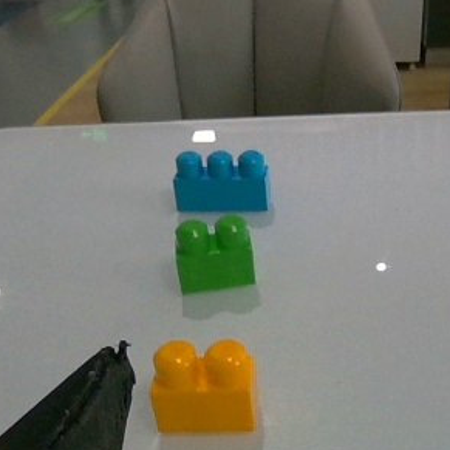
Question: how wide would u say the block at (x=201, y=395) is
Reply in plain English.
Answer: Probably around 6.4 centimeters.

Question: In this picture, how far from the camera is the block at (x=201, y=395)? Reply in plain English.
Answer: Somewhere near 37.4 centimeters.

